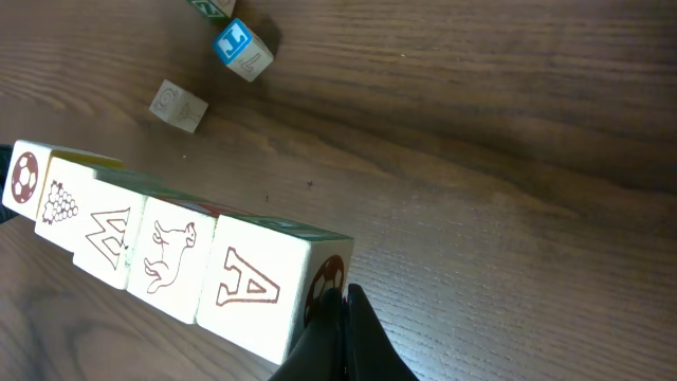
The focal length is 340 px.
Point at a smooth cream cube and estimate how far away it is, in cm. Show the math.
Location: (177, 106)
Edges: (170, 123), (186, 92)
Size in pixels = √((186 − 170)² + (123 − 92)²) = 35 px
Physical size ≈ 2.9 cm
Depth = focal length × physical size / size in pixels = 340 × 2.9 / 35 = 28.2 cm
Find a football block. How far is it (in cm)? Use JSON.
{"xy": [278, 258], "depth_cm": 8.0}
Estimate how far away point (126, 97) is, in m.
0.356
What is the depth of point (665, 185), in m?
0.166
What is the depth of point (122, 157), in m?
0.342
